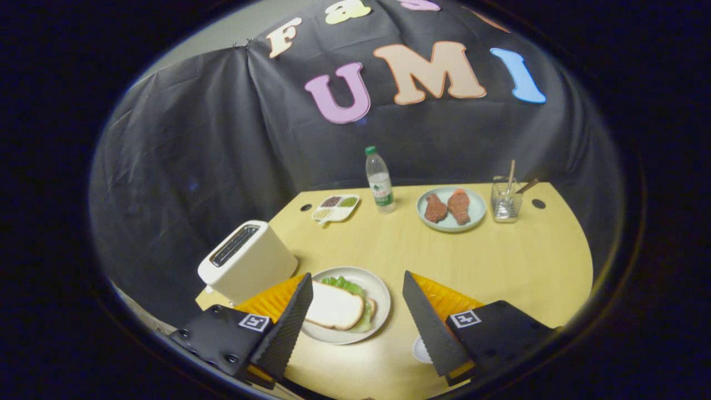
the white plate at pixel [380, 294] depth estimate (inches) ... 12.3
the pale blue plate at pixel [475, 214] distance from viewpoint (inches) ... 17.3
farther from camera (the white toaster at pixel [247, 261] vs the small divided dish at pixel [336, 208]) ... small divided dish
